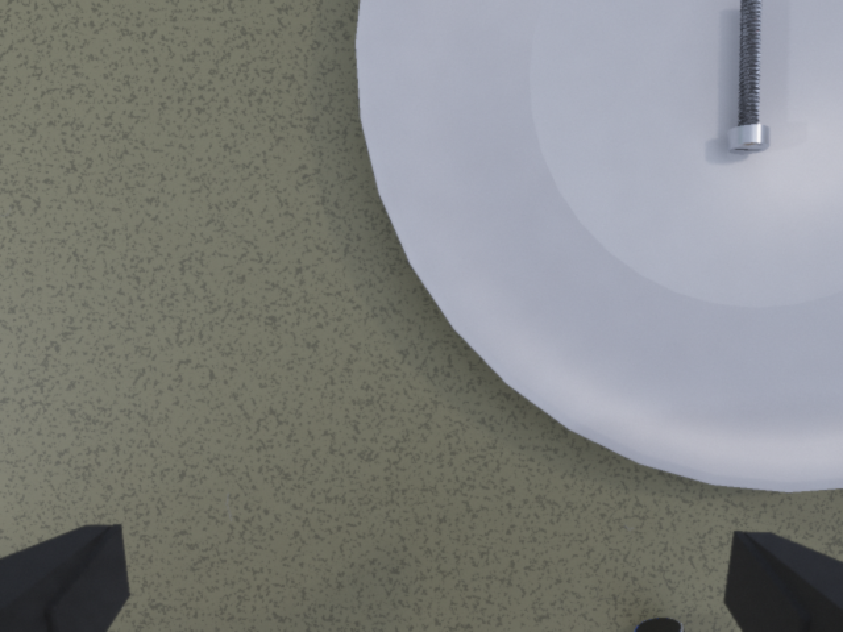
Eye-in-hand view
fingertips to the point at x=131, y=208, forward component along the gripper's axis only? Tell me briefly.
4.0 inches ahead.

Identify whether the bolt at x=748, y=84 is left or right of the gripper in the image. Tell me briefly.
Right!

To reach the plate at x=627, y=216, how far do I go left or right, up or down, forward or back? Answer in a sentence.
The fingertips need to go 2.4 inches right, 1.9 inches up and 4.0 inches forward.

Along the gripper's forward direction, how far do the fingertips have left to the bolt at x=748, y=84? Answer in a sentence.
The bolt at x=748, y=84 is 4.2 inches ahead.

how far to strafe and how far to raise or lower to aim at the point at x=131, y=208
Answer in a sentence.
Shift 3.6 inches left and 2.0 inches up.

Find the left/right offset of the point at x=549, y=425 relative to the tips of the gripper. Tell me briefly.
1.5 inches right, roughly.

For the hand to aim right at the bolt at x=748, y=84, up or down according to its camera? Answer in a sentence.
Shift up.

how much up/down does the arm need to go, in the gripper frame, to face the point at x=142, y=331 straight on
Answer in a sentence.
You need 0.6 inches up.

